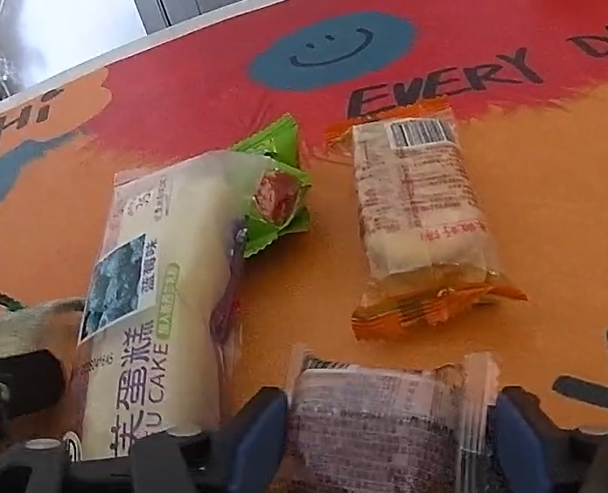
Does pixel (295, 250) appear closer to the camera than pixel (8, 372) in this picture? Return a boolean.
False
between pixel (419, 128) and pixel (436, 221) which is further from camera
Pixel (419, 128)
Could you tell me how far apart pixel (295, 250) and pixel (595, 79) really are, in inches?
6.3 inches
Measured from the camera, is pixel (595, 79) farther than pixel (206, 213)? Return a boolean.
True
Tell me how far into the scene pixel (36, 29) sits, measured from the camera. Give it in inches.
68.4 inches
